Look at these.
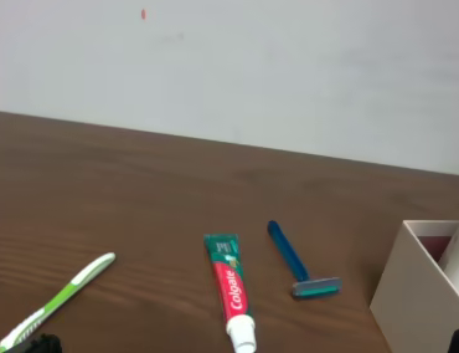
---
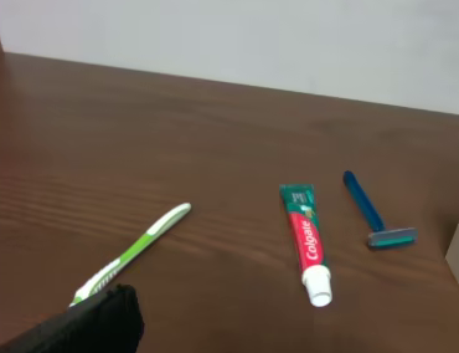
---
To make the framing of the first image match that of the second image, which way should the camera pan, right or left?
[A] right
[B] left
B
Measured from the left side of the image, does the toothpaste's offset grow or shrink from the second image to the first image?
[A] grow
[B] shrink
B
